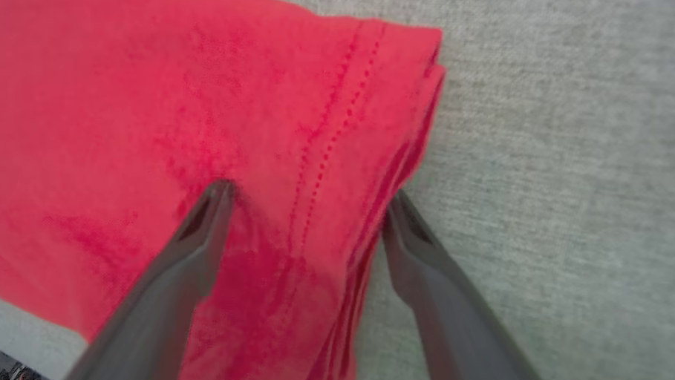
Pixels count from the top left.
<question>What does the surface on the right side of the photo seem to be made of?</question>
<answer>It seems to be covered in a grey woven fabric.</answer>
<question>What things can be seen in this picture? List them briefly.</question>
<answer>red cloth, grey surface, two gripper fingers</answer>
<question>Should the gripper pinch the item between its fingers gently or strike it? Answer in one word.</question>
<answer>gently</answer>
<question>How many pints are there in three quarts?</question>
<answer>six pints</answer>
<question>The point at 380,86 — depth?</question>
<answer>8.5cm</answer>
